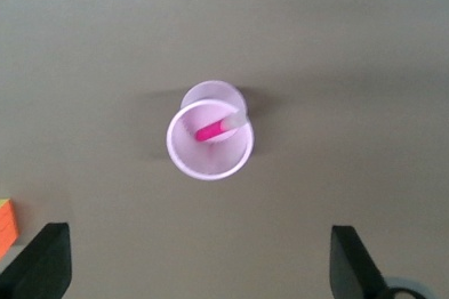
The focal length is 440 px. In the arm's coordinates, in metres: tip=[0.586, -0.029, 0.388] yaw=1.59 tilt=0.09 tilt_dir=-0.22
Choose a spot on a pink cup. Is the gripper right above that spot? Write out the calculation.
Pink cup: at (218, 158)
Going straight down, the gripper lands at: (227, 80)
Offset right in the image ≈ -0.011 m
Offset up in the image ≈ -0.084 m
Image right, in the arm's axes = (cos(yaw), sin(yaw)) = (cos(1.59), sin(1.59)) = (-0.019, 1.000)
Image up, in the arm's axes = (-sin(yaw), cos(yaw)) = (-1.000, -0.019)
Move = offset right * image right + offset up * image up = -0.011 * (-0.019, 1.000) + (-0.084) * (-1.000, -0.019) = (0.084, -0.009) m
Target = tip + move = (0.586, -0.029) + (0.084, -0.009) = (0.670, -0.038) m
Distance to move = sqrt(0.084^2 + (-0.009)^2) = 0.084 m
Lined up (within 0.02 m)? 0.084 >= 0.02, so no
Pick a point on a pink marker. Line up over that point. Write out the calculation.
Pink marker: at (233, 121)
Going straight down, the gripper lands at: (227, 80)
Offset right in the image ≈ 0.008 m
Offset up in the image ≈ -0.026 m
Image right, in the arm's axes = (cos(yaw), sin(yaw)) = (cos(1.59), sin(1.59)) = (-0.019, 1.000)
Image up, in the arm's axes = (-sin(yaw), cos(yaw)) = (-1.000, -0.019)
Move = offset right * image right + offset up * image up = 0.008 * (-0.019, 1.000) + (-0.026) * (-1.000, -0.019) = (0.026, 0.008) m
Target = tip + move = (0.586, -0.029) + (0.026, 0.008) = (0.612, -0.021) m
Distance to move = sqrt(0.026^2 + 0.008^2) = 0.027 m
Lined up before moving (within 0.02 m)? 0.027 >= 0.02, so no
